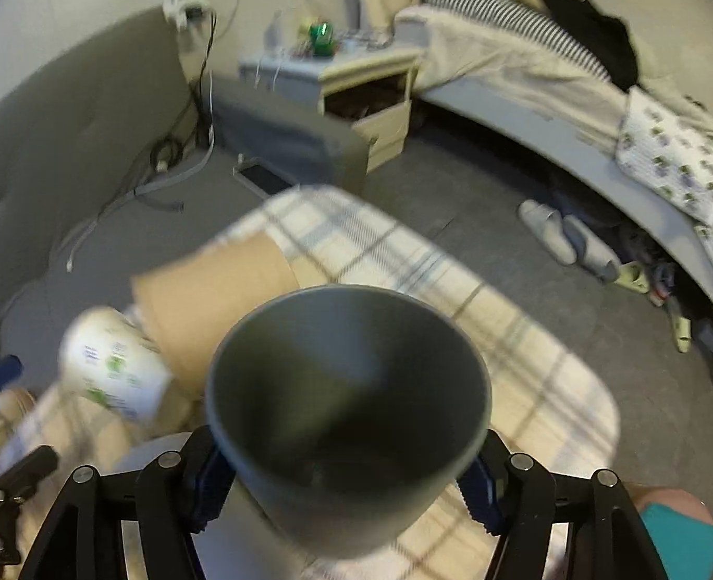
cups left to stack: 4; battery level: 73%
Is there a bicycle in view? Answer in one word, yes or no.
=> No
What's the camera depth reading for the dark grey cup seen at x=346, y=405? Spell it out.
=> thirteen centimetres
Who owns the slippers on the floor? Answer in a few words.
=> Can't tell from the photo.
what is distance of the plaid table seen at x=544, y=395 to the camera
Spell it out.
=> twenty centimetres
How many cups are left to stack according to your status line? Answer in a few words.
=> 4 cups left
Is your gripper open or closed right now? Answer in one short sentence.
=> The gripper is partly open, with its fingers on either side of a grey cup.
